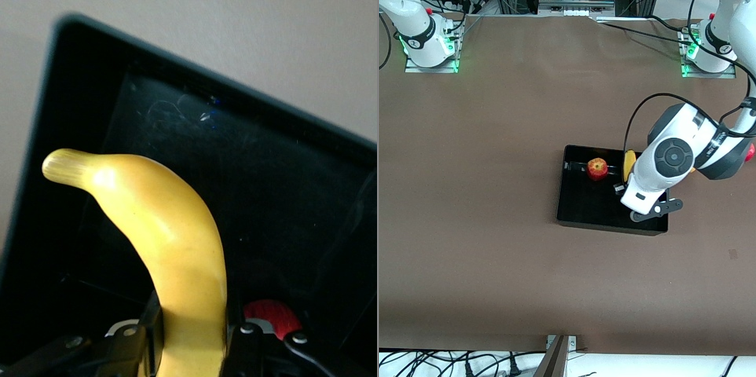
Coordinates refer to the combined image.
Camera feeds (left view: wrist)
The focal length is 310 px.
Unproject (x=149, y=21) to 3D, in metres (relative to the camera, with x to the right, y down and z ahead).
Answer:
(-0.031, -0.135, 0.251)

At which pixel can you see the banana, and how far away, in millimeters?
(171, 244), 138 millimeters

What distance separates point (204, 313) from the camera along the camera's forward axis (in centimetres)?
14.0

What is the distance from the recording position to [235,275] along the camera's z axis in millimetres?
310

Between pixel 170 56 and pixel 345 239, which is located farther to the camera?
pixel 345 239

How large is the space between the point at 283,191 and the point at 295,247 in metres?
0.061

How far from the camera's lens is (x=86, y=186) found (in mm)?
153

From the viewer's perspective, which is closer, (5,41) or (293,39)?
(293,39)

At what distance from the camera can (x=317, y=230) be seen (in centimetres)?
28.7

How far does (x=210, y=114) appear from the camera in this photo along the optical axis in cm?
26.5

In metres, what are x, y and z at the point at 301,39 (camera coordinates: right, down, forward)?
(0.093, -0.123, 0.242)

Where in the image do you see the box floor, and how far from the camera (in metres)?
(316, 212), 0.282 metres

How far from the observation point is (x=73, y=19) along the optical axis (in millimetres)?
164

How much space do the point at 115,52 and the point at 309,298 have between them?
0.291m

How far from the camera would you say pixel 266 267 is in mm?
304

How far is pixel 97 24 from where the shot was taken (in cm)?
16.5

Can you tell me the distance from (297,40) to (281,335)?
25.7 centimetres

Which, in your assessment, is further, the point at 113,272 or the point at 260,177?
the point at 113,272

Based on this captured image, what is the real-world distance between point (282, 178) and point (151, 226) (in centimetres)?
17.3
